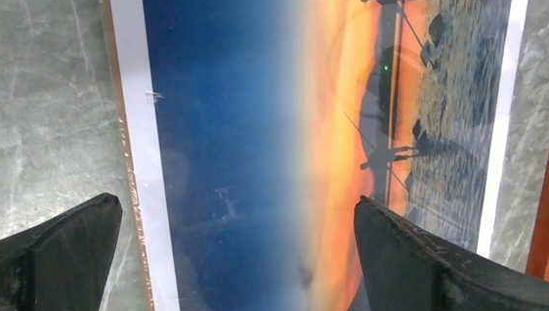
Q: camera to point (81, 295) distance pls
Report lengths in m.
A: About 0.113 metres from the camera.
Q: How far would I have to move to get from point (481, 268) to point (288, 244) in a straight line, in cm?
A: Close to 22.9 centimetres.
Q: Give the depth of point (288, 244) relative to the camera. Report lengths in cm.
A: Maybe 30.8 centimetres.
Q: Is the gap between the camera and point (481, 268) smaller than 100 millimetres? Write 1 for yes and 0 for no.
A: 1
